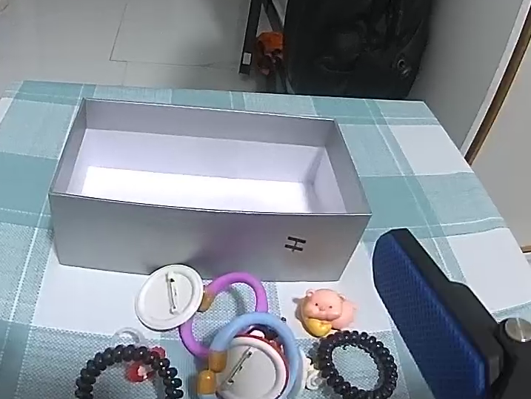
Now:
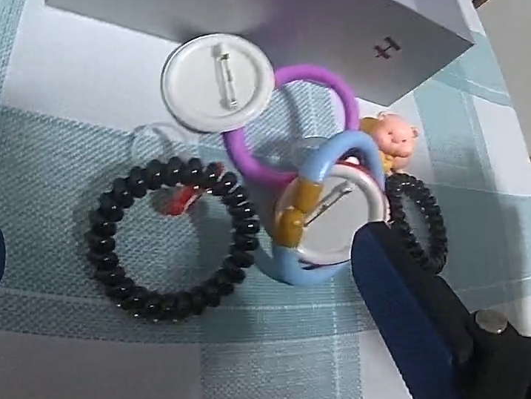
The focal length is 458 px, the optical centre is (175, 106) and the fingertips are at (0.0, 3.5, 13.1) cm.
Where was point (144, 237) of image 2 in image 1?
[118, 394]
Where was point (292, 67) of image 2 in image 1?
[225, 276]
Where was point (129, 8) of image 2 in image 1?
[113, 259]
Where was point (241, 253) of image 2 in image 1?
out of view
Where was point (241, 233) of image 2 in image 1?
[169, 388]
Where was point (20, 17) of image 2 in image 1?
[43, 273]
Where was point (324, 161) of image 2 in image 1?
[223, 337]
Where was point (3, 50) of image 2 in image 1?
[33, 294]
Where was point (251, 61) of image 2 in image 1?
[188, 279]
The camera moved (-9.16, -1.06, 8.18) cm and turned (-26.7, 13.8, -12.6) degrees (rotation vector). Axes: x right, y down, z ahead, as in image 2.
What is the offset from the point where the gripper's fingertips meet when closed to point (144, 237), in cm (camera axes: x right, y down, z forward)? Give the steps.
Match in image 1: (118, 394)
Lens distortion: too large to triangulate
Depth ≈ 14.4 cm
Right of the camera = (x − centre x) × depth ÷ focal length = (144 − 175) × 14.4 ÷ 458 = -1.0 cm
Down from the camera = (y − centre y) × depth ÷ focal length = (237 − 106) × 14.4 ÷ 458 = 4.1 cm
From the fingertips = (right, down, depth) − fingertips = (-1.0, 4.1, 14.4) − (0.0, 3.5, 13.1) = (-1.0, 0.6, 1.3) cm
Between the fingers? maybe
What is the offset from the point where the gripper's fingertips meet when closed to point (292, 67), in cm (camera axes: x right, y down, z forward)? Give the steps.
Match in image 1: (225, 276)
Lens distortion: small
With the camera's turn undone = (225, 276) rotated by (26.7, -13.8, 12.6) degrees = (100, 51)
Disparity in x = 100 − 292 = -192 px
Pixels from centre = 100 − 175 = -75 px
Depth = (focal length × move right − pixels from centre × move ahead) ÷ disparity = (458 × (-9.16) − (-75) × 8.18) ÷ (-192) = (-4195.28 − (-613.5)) ÷ (-192) = -3581.78 ÷ (-192) = 18.7 cm
Right of the camera = (x − centre x) × depth ÷ focal length = (292 − 175) × 18.7 ÷ 458 = 4.8 cm
Down from the camera = (y − centre y) × depth ÷ focal length = (67 − 106) × 18.7 ÷ 458 = -1.6 cm
From the fingertips = (right, down, depth) − fingertips = (4.8, -1.6, 18.7) − (0.0, 3.5, 13.1) = (4.8, -5.1, 5.6) cm
Between the fingers? no
